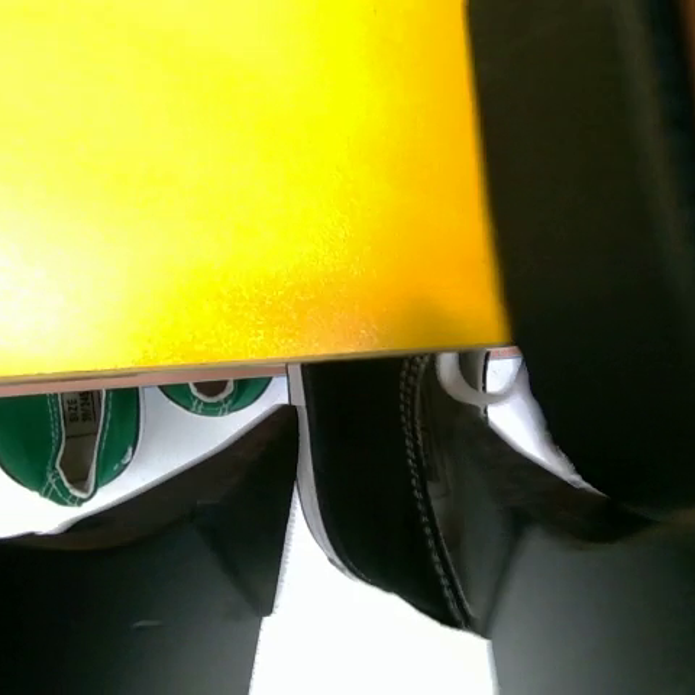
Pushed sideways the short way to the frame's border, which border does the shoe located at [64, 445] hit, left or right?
left
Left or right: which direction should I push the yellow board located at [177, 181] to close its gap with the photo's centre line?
right
